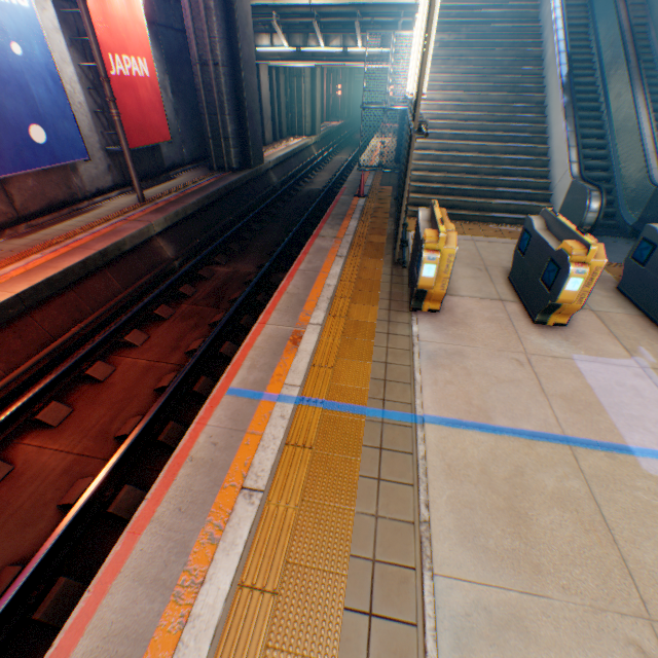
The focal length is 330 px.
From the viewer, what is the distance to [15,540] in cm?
381

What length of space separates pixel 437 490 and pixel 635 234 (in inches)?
387

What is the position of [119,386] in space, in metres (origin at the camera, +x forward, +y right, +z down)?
(5.80, -3.69, 1.01)

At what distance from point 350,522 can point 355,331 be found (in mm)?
2818

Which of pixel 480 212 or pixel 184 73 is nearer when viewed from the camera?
pixel 480 212

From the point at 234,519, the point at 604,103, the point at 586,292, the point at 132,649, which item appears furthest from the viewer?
the point at 604,103

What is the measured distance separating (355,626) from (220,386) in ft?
9.14

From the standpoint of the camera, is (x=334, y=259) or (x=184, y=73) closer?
(x=334, y=259)

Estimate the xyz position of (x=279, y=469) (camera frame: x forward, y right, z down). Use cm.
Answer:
(324, -49, 138)

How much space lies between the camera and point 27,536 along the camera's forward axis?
12.6 ft

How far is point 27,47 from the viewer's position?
24.4ft

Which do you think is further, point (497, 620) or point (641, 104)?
point (641, 104)

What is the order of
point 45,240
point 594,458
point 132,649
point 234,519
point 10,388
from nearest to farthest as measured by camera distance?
point 132,649, point 234,519, point 594,458, point 10,388, point 45,240

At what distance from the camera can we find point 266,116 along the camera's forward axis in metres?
20.8

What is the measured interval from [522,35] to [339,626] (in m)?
17.0

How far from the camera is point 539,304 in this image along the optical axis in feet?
17.2

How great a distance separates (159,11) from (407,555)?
58.2ft

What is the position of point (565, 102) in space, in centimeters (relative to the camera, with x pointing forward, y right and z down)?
(960, 692, -662)

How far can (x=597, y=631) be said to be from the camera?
7.54ft

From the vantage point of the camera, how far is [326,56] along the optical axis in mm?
17625

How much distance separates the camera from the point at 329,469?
327 centimetres

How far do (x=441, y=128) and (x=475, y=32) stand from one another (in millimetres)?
4836

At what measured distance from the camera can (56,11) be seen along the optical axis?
28.1 ft
